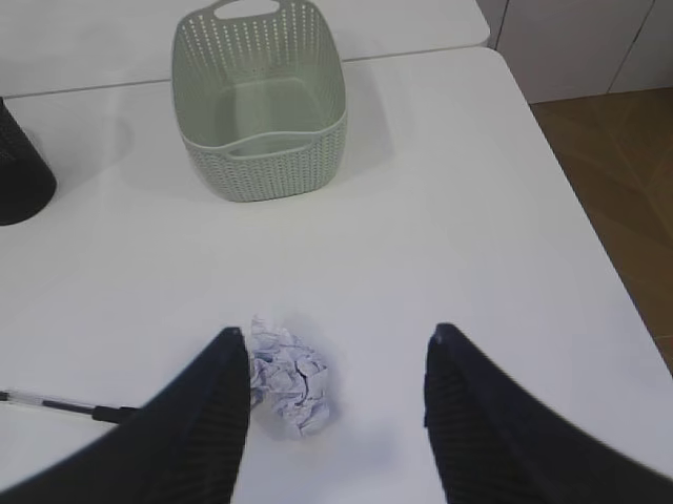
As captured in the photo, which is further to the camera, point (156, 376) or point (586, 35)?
point (586, 35)

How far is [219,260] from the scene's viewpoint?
470mm

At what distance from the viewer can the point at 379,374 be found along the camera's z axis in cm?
40.5

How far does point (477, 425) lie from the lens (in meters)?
0.083

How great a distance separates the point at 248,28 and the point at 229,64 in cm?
4.8

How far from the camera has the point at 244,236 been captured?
485 millimetres

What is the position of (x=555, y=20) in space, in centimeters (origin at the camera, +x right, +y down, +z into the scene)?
(55.0, -53.6, 131.6)

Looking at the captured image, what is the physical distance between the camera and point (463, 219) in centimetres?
48.7

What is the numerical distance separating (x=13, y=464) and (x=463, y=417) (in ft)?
1.341

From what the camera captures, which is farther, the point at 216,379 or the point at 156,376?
the point at 156,376

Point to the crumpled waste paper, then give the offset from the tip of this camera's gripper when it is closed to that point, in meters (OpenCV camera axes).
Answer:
[289,376], offset (-0.033, 0.077, 0.244)

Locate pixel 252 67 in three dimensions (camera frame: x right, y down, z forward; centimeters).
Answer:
(-9.8, -18.9, 59.5)

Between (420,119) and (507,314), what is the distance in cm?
24.1

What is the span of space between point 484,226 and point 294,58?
289mm

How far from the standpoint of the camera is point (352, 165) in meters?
0.531

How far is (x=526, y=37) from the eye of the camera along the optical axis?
1.348 meters

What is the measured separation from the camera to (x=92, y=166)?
0.542m

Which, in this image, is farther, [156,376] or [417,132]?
[417,132]
